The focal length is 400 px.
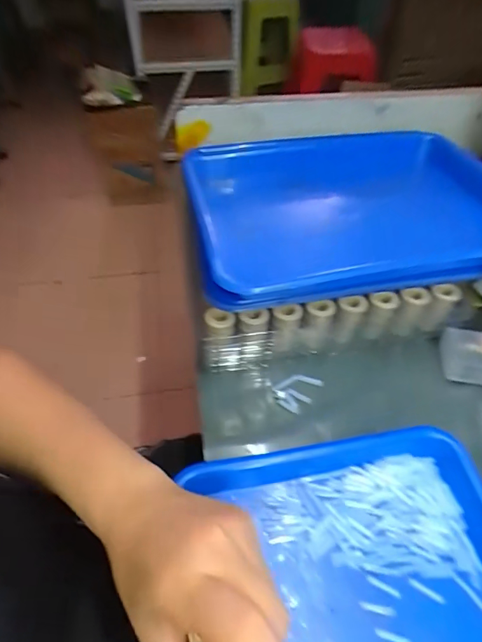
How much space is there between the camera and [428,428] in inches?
13.40

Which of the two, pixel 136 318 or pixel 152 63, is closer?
pixel 152 63

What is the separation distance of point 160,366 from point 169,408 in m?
0.641

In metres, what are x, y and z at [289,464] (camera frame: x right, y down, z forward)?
(0.039, 0.118, 0.325)

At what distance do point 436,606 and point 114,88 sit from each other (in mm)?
1720

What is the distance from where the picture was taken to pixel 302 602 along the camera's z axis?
0.289 m

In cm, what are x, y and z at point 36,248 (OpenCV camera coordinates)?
(-81.7, -28.9, 158.5)

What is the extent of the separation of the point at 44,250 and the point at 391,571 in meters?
1.636

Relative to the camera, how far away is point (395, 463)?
338mm

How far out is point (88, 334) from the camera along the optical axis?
169.8cm

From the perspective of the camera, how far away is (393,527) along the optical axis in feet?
1.031

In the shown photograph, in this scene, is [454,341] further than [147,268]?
No

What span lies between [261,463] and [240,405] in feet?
0.216

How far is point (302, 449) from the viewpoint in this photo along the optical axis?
0.329m

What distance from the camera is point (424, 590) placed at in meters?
0.292

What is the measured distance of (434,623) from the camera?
281 mm

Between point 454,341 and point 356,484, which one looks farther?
point 454,341

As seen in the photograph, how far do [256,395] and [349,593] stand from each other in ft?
0.558

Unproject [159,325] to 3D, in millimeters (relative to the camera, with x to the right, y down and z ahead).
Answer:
(-341, 17, 1656)

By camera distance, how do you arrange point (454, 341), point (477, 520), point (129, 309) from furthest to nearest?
point (129, 309), point (454, 341), point (477, 520)

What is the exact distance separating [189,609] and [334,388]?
0.254m

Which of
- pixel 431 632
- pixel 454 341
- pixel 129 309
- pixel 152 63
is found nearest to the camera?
pixel 431 632

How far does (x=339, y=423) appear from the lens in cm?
37.2
